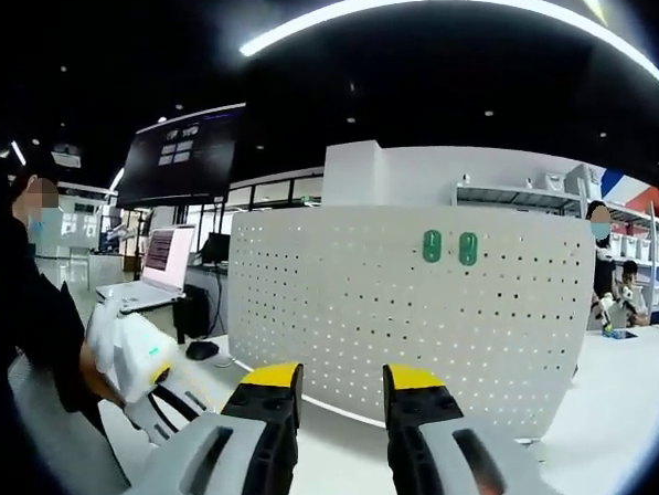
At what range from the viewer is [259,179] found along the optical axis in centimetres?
477.9

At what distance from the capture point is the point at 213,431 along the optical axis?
44 mm

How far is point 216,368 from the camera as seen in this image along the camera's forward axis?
453 millimetres

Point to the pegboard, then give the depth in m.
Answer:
[414,315], 0.307 m

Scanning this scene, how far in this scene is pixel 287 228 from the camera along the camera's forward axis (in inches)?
17.06

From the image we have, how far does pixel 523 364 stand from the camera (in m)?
0.213

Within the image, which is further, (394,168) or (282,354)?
(394,168)

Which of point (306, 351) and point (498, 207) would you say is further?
point (498, 207)

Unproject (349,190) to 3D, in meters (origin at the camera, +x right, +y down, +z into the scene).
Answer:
(0.254, -0.735, 2.958)

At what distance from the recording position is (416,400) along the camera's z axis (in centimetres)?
6.5

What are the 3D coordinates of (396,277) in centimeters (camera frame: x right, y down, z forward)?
(9.6, 4.3, 32.4)

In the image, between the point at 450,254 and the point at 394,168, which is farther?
the point at 394,168

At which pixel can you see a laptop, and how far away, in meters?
[155,276], 0.719 meters

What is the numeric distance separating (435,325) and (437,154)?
292.0 cm

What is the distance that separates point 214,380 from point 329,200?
9.307 ft

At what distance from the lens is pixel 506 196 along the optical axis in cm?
188.2

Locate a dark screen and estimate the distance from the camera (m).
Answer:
(188, 155), 0.644 m

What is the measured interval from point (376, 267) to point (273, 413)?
0.297m

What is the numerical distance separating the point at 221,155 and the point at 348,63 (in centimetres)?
198.7

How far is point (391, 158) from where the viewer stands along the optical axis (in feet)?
9.536
